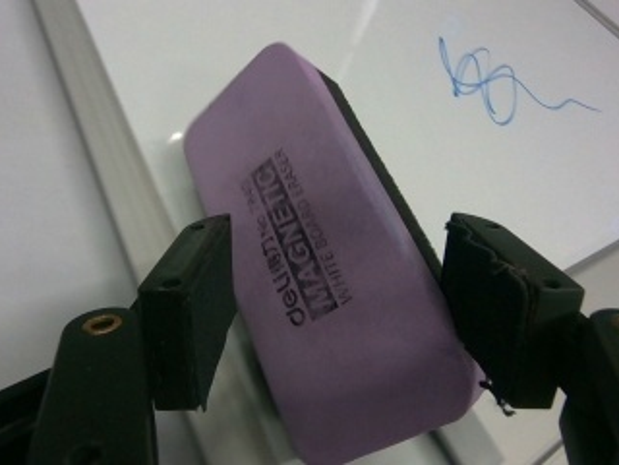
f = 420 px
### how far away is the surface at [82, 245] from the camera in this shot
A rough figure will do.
The depth is 14 cm.

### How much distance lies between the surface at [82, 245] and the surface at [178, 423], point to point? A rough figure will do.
Roughly 7 cm in a straight line.

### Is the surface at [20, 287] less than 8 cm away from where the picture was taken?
no

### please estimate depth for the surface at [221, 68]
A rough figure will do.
It's about 20 cm away.

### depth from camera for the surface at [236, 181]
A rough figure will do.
It's about 12 cm away.

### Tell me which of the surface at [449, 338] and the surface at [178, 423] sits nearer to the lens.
the surface at [449, 338]

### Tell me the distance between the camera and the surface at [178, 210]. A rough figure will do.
15 cm from the camera.

